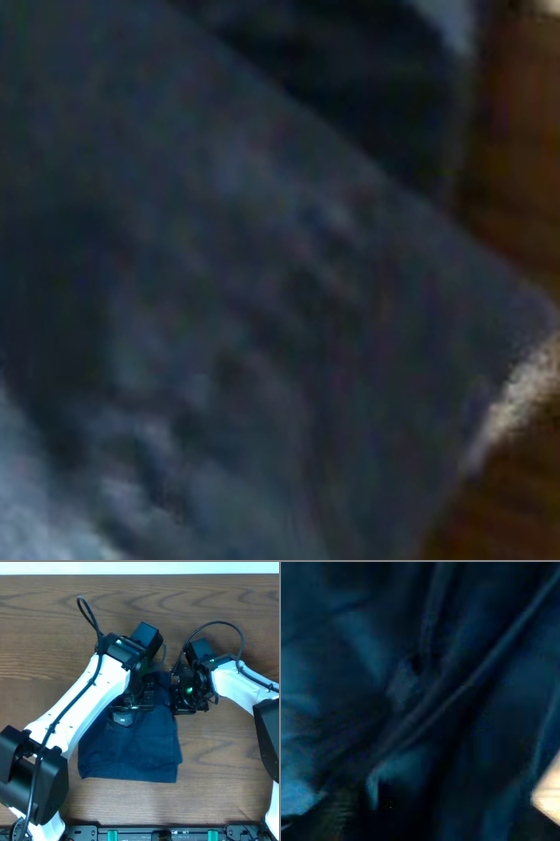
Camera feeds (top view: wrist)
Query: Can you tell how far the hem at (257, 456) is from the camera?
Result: 3.1 inches
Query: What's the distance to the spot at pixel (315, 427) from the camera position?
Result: 3.1 inches
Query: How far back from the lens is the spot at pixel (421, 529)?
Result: 3.1 inches
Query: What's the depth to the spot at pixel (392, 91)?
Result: 2.7 inches
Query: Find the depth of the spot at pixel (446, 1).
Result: 2.6 inches
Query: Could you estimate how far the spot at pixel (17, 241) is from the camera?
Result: 3.1 inches
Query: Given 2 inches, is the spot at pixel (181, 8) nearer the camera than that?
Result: No
